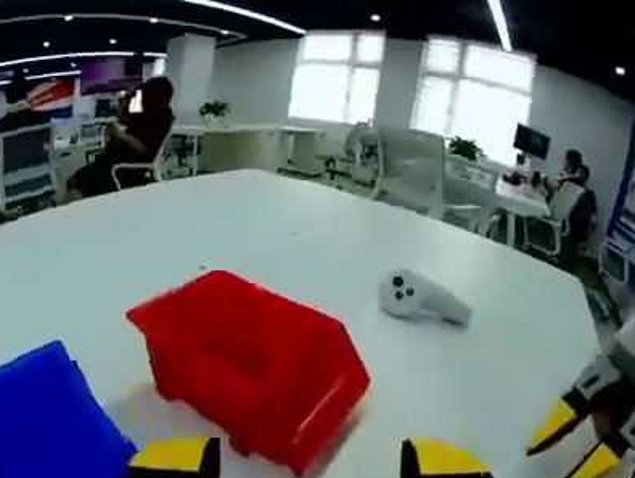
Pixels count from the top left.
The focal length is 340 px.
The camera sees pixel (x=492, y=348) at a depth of 38.8 cm.
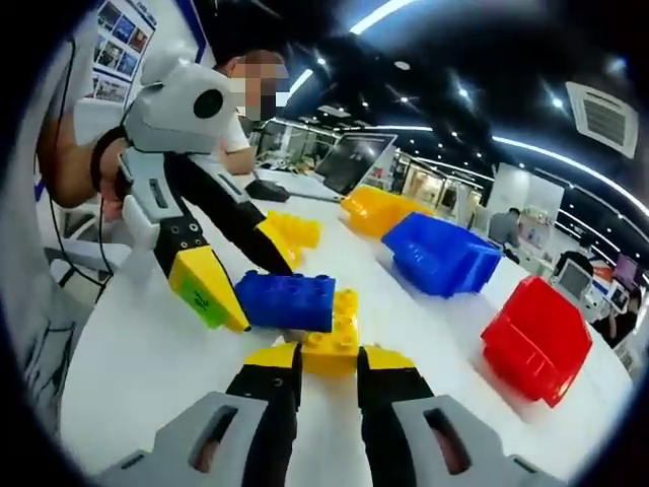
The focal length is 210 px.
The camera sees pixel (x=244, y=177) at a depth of 62.6 cm.
